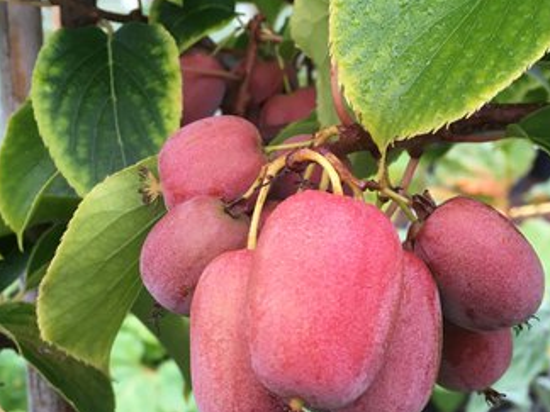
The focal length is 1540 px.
1. From where this photo was taken, how far away is the brown branch at 486,128?
[A] 20 centimetres
[B] 13 centimetres
[C] 51 centimetres
[D] 32 centimetres
D
2. How far would I have to move to get from the brown branch at 486,128 to the pink kiwi berry at 230,358 in a straight line?
[A] 4 centimetres
[B] 8 centimetres
[C] 17 centimetres
[D] 2 centimetres
B
3. does the pink kiwi berry at 230,358 exceed 60 centimetres in distance from the camera
[A] Yes
[B] No
B
